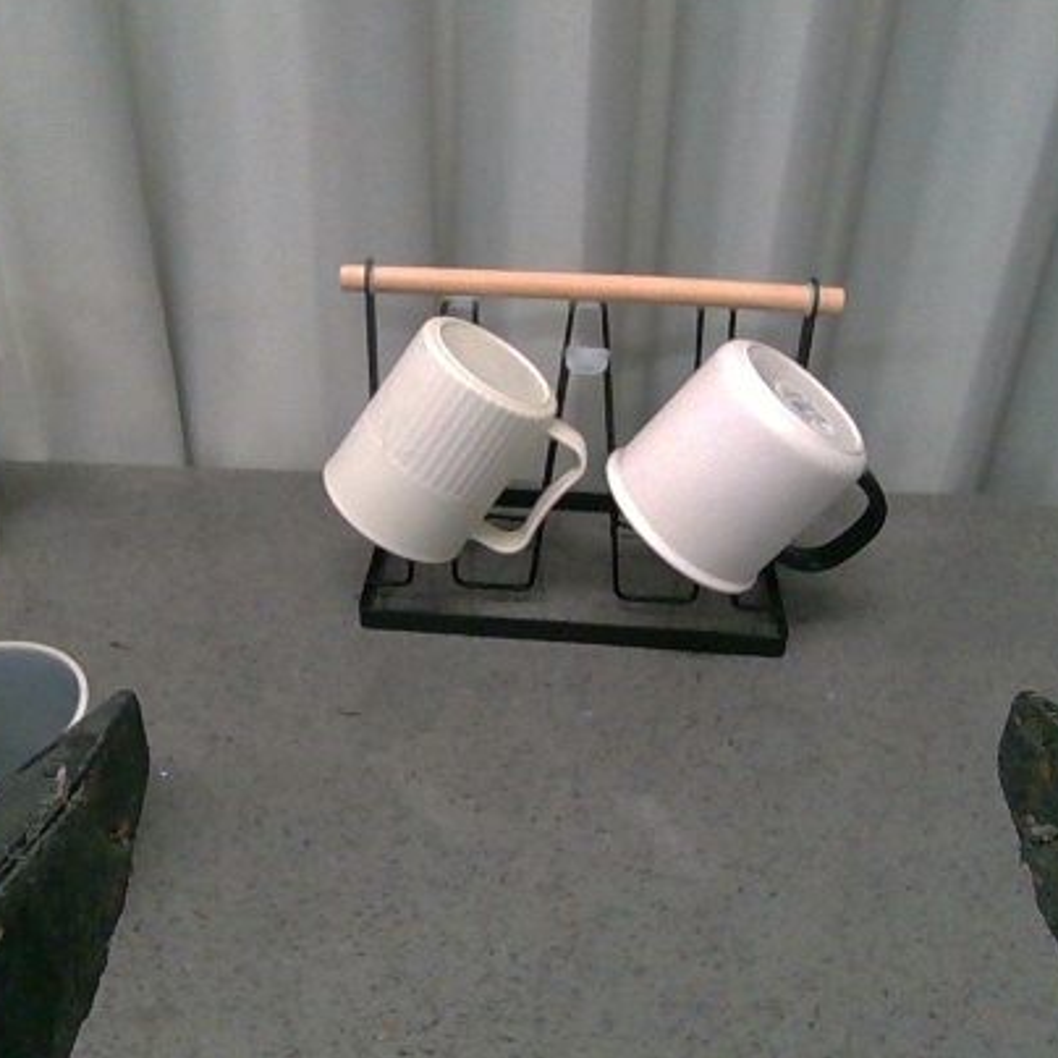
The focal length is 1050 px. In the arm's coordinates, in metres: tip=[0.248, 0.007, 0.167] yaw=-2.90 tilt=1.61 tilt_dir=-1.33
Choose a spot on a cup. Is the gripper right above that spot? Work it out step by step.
Cup: at (456, 420)
Going straight down, the gripper lands: below the image
Offset right in the image ≈ -0.018 m
Offset up in the image ≈ 0.353 m
Image right, in the arm's axes = (cos(yaw), sin(yaw)) = (cos(-2.90), sin(-2.90)) = (-0.971, -0.239)
Image up, in the arm's axes = (-sin(yaw), cos(yaw)) = (0.239, -0.971)
Move = offset right · image right + offset up · image up = -0.018 · (-0.971, -0.239) + 0.353 · (0.239, -0.971) = (0.102, -0.338) m
Goal = tip + move = (0.248, 0.007) + (0.102, -0.338) = (0.350, -0.331) m
Distance to move = √(0.102² + (-0.338)²) = 0.353 m
Lined up (within 0.02 m)? 0.353 ≥ 0.02, so no
